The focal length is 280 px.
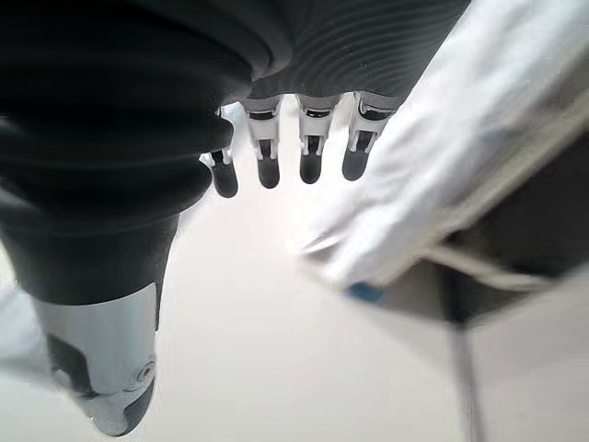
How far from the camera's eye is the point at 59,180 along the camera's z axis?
52 mm

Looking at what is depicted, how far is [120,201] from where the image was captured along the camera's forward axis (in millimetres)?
57
